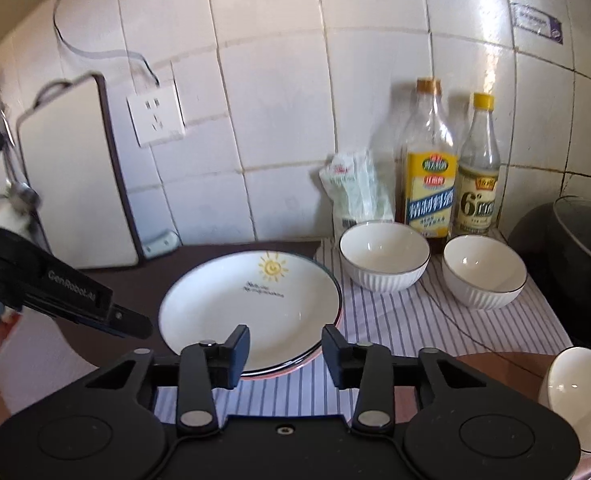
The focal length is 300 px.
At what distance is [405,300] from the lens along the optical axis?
1.187 ft

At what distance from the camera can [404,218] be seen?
16.65 inches

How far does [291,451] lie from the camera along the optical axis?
4.6 cm

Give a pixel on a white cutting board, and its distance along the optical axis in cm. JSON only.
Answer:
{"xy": [74, 179], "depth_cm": 43.3}

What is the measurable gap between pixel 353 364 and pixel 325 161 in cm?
39.2

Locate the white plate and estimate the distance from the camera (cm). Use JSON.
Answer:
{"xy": [248, 303], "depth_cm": 35.9}

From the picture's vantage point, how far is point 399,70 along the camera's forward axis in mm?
359

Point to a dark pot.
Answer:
(583, 235)

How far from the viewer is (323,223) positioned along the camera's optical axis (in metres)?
0.504

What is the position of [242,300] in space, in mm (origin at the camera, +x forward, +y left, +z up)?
(364, 66, -75)

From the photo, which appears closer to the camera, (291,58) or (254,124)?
(291,58)

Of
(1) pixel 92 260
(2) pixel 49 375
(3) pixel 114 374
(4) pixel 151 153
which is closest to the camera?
(3) pixel 114 374

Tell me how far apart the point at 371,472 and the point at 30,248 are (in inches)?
6.10

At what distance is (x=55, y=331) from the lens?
1.203 ft

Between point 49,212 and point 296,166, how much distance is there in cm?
51.5

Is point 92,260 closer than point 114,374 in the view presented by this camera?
No

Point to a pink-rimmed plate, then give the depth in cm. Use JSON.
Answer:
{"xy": [309, 358], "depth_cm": 26.0}

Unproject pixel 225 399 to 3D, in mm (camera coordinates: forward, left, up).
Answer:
(268, 71, -162)

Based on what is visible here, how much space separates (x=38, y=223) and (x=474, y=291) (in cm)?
79.7

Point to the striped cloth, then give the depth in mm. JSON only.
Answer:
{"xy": [417, 315], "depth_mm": 335}

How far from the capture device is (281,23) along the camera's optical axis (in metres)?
0.335

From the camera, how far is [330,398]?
10.21 inches

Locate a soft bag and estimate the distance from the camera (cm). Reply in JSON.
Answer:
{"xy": [352, 186], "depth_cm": 43.1}
